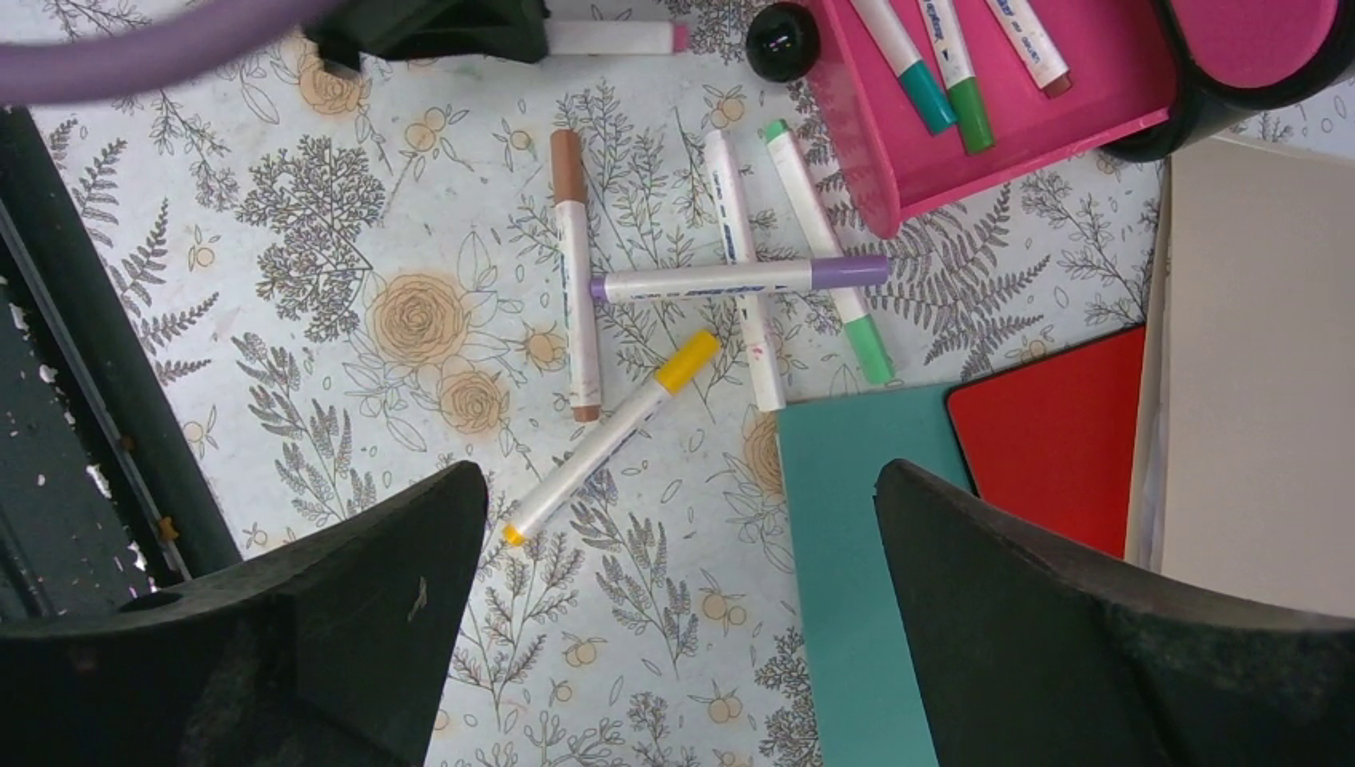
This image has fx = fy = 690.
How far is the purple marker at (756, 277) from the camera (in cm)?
28.5
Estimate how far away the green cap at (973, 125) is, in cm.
29.2
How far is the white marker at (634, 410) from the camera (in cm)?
29.1
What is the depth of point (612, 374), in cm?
30.2
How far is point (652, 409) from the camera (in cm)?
29.5
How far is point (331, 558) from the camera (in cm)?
9.0
